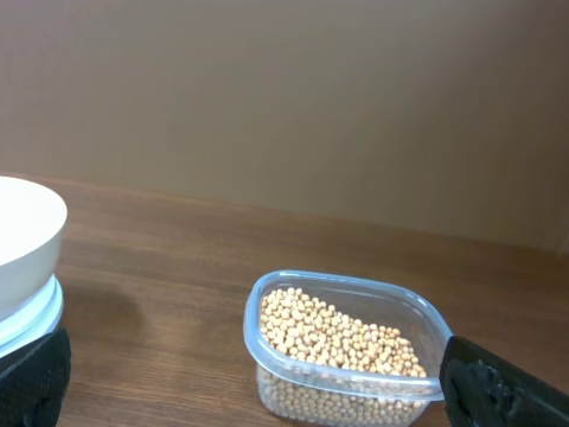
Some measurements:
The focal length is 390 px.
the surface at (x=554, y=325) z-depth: 48.5 cm.
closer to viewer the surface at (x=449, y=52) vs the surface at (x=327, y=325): The surface at (x=327, y=325).
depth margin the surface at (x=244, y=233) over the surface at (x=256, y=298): 24.7 cm.
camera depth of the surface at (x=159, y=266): 44.0 cm.
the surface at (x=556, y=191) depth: 65.2 cm.
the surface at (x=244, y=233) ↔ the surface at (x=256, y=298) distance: 25.2 cm.
